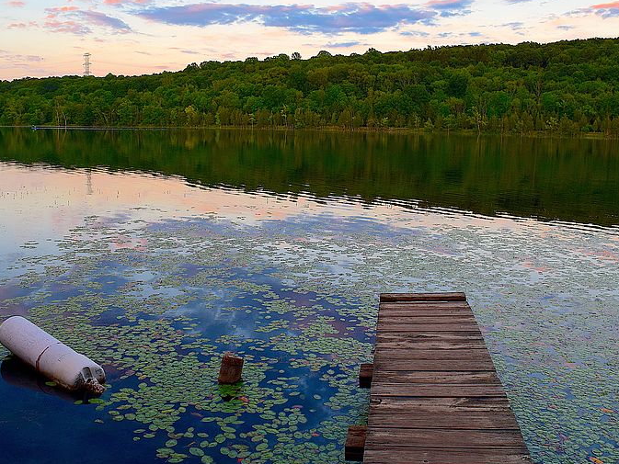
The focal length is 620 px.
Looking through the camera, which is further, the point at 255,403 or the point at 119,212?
the point at 119,212

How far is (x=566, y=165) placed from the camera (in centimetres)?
7654

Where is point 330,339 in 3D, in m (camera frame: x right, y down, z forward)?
(0.61, 3.10, 17.87)

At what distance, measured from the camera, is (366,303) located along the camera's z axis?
21086 mm

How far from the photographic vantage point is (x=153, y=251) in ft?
92.6

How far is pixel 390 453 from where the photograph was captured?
9.82m

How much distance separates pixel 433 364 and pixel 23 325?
33.7ft

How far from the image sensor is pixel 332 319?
19.5m

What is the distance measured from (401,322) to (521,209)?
29371 millimetres

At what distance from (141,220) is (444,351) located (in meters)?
25.7

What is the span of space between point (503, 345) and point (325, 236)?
15538 millimetres

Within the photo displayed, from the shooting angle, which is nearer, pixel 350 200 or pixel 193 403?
pixel 193 403

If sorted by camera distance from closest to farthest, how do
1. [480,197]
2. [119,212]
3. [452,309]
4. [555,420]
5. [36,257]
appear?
[555,420], [452,309], [36,257], [119,212], [480,197]

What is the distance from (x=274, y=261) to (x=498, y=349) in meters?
11.7

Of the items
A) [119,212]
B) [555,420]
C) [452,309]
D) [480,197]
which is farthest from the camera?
[480,197]

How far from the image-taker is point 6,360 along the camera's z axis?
15.8 meters

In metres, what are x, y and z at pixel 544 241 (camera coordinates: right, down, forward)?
(11.97, 0.48, 31.90)

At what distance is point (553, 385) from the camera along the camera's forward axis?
1524 centimetres

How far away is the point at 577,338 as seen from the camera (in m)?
18.3

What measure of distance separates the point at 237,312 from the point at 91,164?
2328 inches

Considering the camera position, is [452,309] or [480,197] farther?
[480,197]

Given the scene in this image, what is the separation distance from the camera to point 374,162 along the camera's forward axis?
79.6 metres

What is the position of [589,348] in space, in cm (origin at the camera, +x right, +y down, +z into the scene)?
(790, 330, 1761)
